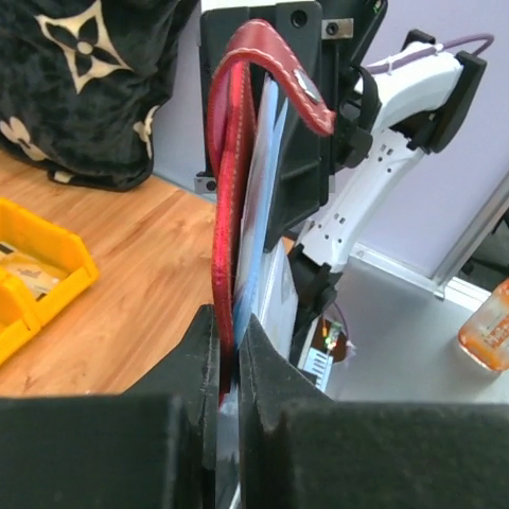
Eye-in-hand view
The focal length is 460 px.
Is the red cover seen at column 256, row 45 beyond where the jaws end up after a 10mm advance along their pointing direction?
Yes
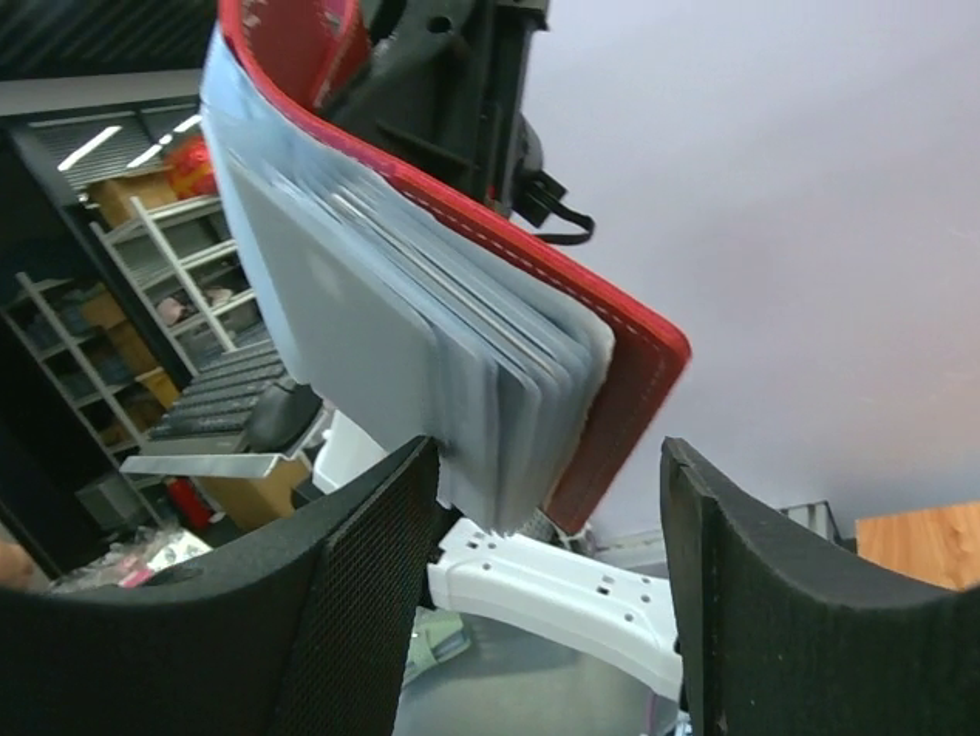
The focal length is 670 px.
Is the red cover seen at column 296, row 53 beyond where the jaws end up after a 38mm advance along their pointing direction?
Yes
